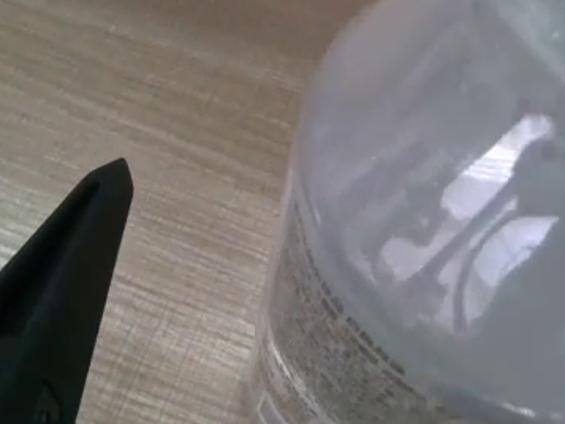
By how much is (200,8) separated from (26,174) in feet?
0.393

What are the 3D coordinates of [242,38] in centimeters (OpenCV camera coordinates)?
(-1.9, -8.6, 25.5)

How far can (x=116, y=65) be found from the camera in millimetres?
239

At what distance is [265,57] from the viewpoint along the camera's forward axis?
0.251 metres

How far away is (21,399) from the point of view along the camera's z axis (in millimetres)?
74

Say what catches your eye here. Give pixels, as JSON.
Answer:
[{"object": "bottle", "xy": [530, 185]}]

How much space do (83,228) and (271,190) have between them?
0.126 metres

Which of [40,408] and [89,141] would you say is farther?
[89,141]

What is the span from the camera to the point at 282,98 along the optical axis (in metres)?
0.242

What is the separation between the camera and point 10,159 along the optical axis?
0.693 ft

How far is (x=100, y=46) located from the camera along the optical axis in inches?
9.56

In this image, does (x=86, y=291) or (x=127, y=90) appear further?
(x=127, y=90)

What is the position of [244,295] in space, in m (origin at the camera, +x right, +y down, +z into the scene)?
(-0.014, 0.032, 0.200)

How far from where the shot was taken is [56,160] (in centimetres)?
21.4

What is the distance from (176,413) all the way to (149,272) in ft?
0.171

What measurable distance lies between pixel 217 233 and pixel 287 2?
13.7cm

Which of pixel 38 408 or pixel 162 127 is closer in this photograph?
pixel 38 408

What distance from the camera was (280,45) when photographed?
25.6 cm
